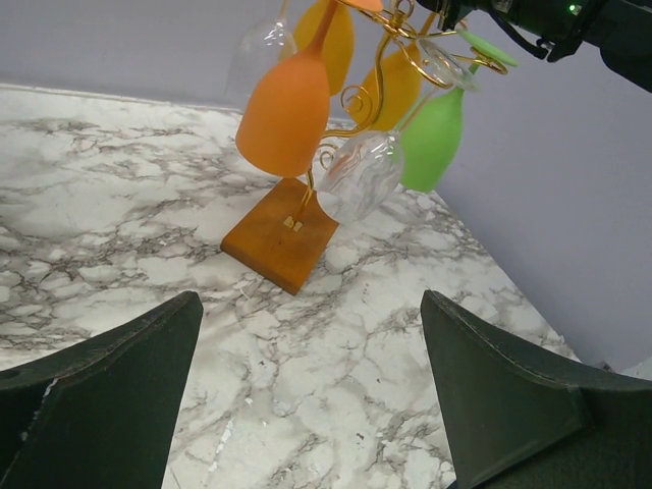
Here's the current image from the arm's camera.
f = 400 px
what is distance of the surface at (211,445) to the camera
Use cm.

I'd say 37.1 cm.

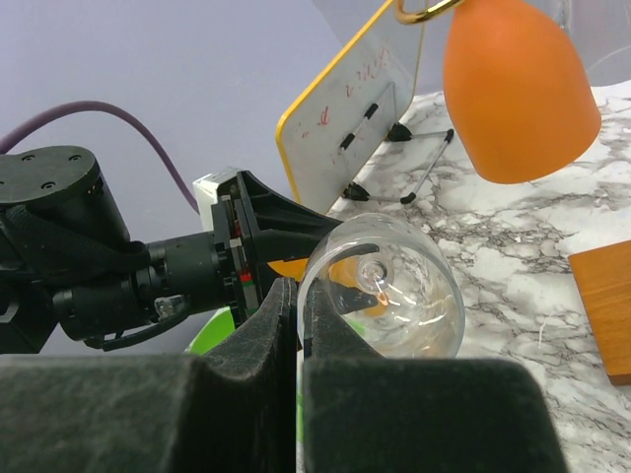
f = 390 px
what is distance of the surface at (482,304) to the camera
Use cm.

I'd say 41.1 cm.

